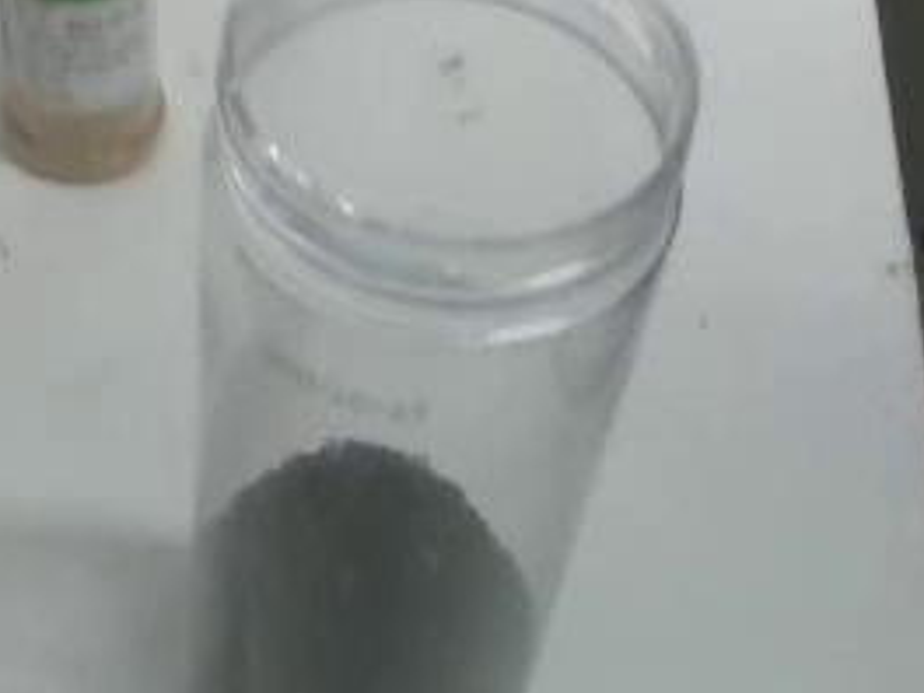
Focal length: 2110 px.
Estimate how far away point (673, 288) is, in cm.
47.9
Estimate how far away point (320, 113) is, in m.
0.284
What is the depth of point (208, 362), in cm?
30.8
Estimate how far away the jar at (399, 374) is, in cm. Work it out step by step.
Actual span ≈ 5.9 cm
Edges: (204, 350), (617, 402)
Span in pixels = √((617 − 204)² + (402 − 350)²) = 416 px
Depth = focal length × actual span ÷ span in pixels = 2110 × 5.9 ÷ 416 = 29.9 cm
